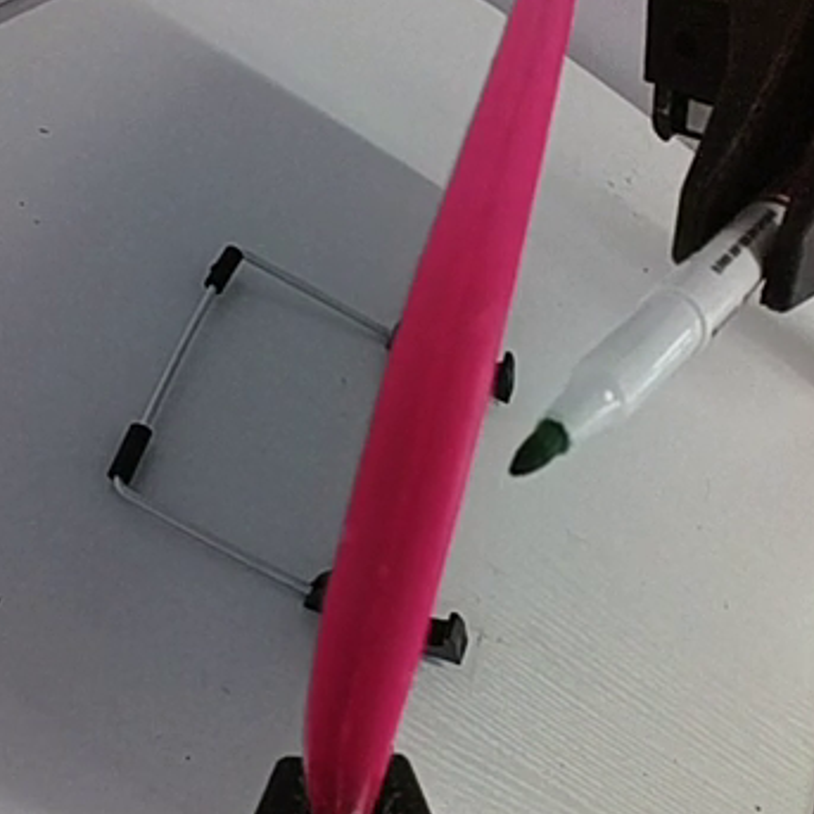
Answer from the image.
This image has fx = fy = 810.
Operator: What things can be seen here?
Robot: Pink elongated object, marker, wire frame with black fittings, black gripper-like device, pale surface
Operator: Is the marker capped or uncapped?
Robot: The marker is uncapped.
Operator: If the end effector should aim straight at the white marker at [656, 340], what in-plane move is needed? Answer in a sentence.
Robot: To aim the arm at the white marker at [656, 340], jog it 3.4 cm right and 5.3 cm up.
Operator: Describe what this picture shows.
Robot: A long pink object stretches across the view in front of a wire frame with black fittings on a pale surface, while a black gripper-like device at the upper right holds a white marker with a green tip.
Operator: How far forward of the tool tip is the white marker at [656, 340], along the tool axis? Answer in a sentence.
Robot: Measured along the approach axis, the fingertips are short of the white marker at [656, 340] by 1.7 cm.
